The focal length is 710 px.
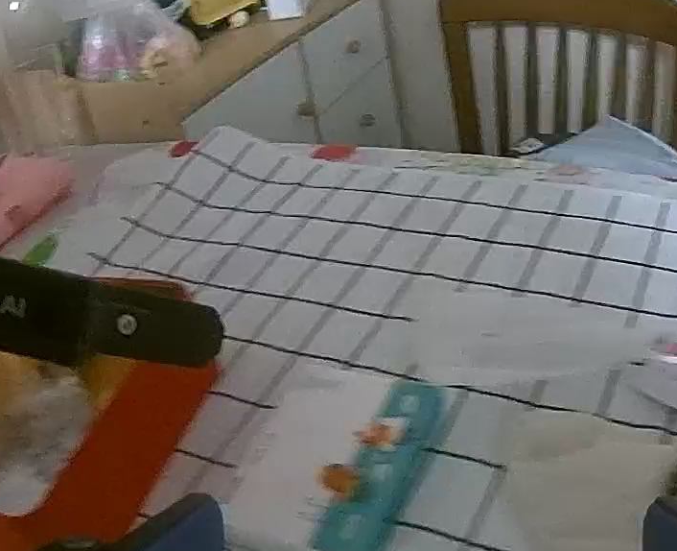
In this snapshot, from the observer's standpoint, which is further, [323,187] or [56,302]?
[323,187]

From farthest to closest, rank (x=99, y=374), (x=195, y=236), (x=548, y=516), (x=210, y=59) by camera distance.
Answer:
1. (x=210, y=59)
2. (x=195, y=236)
3. (x=99, y=374)
4. (x=548, y=516)

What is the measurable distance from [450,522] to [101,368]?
0.897 feet

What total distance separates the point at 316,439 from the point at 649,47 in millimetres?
890

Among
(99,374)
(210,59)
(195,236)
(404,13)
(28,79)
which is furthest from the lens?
(404,13)

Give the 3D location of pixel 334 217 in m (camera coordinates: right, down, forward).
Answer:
(-0.004, -0.047, 0.579)

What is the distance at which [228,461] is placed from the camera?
39.0cm

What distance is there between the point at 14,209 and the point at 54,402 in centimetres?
35.3

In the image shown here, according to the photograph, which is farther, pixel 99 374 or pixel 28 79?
pixel 28 79

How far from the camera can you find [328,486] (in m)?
0.332

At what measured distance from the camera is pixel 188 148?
0.780m

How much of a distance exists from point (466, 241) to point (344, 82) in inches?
28.10

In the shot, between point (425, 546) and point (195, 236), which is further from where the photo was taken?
point (195, 236)

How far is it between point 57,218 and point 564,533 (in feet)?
1.935

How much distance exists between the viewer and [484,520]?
12.69 inches

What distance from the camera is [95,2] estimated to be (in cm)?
83.2

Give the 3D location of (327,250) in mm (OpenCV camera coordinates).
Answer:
(-9, -19, 542)

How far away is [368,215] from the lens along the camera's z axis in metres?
0.572

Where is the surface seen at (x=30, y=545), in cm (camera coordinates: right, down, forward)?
(-15.4, 12.6, 30.7)

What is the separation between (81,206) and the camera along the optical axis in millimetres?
712

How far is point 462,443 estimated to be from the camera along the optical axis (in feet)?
1.197

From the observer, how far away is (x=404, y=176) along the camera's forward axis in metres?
0.612

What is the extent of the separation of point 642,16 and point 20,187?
2.823 feet
